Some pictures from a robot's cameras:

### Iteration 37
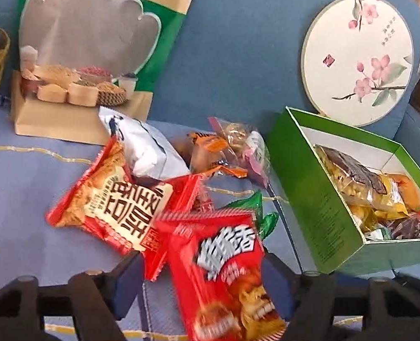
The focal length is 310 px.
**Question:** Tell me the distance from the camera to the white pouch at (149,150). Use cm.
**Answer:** Estimated at 25 cm.

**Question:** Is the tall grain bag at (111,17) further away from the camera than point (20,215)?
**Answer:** yes

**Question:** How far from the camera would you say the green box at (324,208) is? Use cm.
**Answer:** Maybe 30 cm.


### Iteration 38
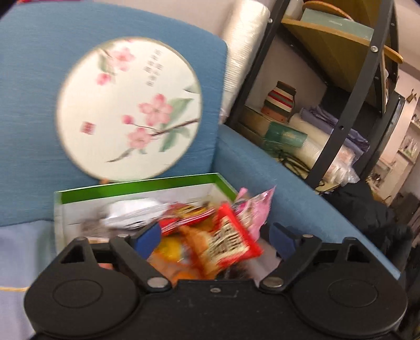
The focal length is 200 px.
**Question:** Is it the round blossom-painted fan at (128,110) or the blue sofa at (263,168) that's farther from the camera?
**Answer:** I think the blue sofa.

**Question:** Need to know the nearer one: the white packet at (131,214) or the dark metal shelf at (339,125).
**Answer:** Closer: the white packet

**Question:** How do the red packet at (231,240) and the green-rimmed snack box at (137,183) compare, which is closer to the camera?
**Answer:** The red packet, I think.

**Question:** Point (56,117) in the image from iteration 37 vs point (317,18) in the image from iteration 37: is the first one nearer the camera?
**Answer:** yes

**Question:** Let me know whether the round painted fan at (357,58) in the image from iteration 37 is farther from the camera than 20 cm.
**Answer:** yes

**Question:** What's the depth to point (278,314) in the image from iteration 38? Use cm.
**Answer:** The depth is 5 cm.

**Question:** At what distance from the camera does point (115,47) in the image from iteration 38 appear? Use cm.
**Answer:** That's 17 cm.

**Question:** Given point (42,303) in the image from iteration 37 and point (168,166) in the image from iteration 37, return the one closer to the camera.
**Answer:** The closer one is point (42,303) in the image from iteration 37.

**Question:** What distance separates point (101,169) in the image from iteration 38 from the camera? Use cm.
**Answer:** Looks like 24 cm.

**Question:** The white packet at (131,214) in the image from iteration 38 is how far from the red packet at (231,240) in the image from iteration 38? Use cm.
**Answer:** Around 12 cm.

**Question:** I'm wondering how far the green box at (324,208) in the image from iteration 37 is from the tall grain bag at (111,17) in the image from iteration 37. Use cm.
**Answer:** The distance is about 27 cm.

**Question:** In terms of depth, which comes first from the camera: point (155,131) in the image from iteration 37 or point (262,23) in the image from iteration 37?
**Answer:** Point (155,131) in the image from iteration 37.

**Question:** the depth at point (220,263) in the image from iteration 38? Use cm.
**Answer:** Somewhere near 21 cm.

